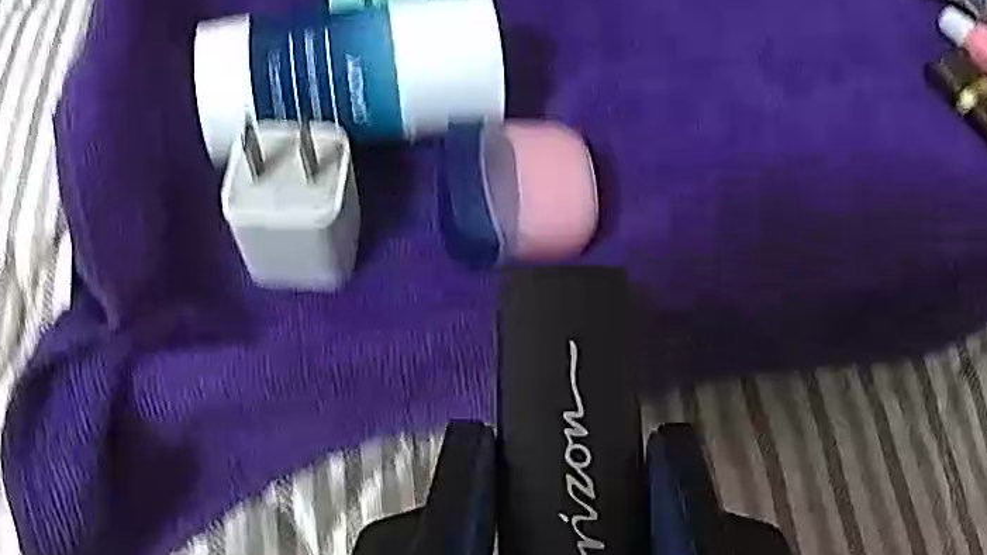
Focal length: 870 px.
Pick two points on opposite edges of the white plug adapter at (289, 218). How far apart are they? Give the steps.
Physical size ≈ 3.9 cm
Opposite edges: (286, 290), (295, 122)
Size in the image = √((295 - 286)² + (290 - 122)²) = 168 px
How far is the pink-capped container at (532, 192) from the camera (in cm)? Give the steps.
Physical size ≈ 3.7 cm
Opposite edges: (439, 196), (598, 191)
Size in the image = √((598 - 439)² + (196 - 191)²) = 159 px
Distance = focal length · physical size / size in the image = 870 · 3.7 / 159 = 20.2 cm
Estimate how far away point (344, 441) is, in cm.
17.5
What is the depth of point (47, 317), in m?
0.188
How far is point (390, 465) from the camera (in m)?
0.182
